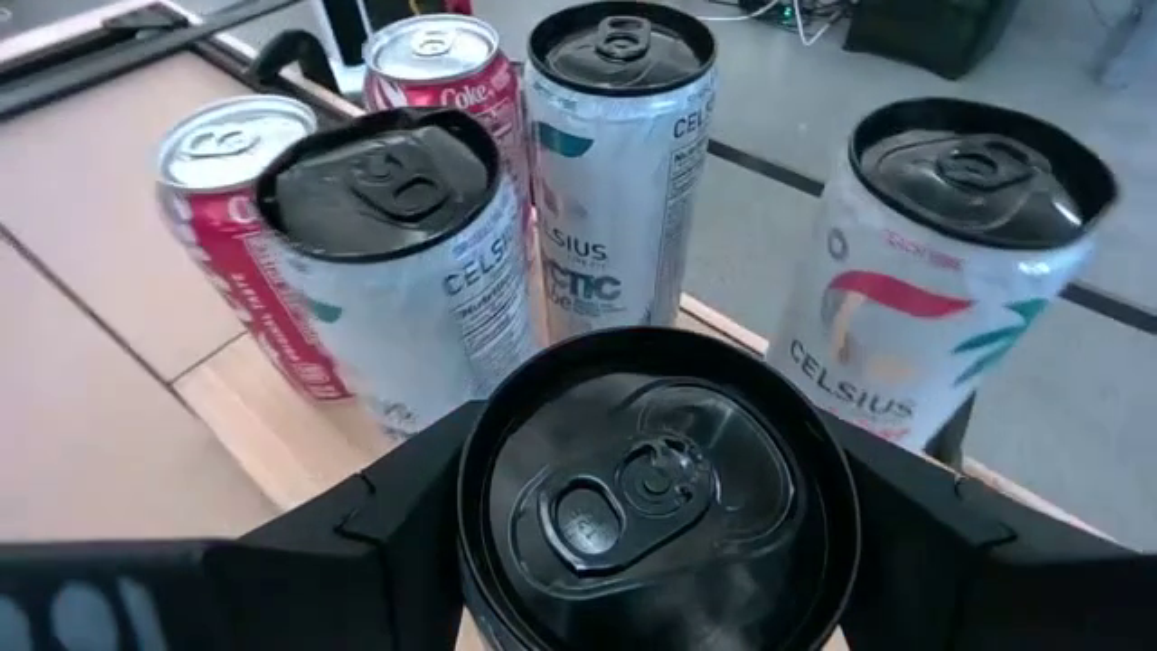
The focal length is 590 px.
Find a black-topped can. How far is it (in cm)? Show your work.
Position in the image: (660, 512)
Endpoints: (460, 489), (854, 489)
Size in pixels = 854 - 460 = 394 px
Real size ≈ 5.5 cm
Depth = focal length × real size / size in pixels = 590 × 5.5 / 394 = 8.2 cm
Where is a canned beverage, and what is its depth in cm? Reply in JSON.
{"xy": [219, 147], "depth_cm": 19.7}
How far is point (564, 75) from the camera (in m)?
0.163
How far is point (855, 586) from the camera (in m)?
0.080
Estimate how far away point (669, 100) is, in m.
0.152
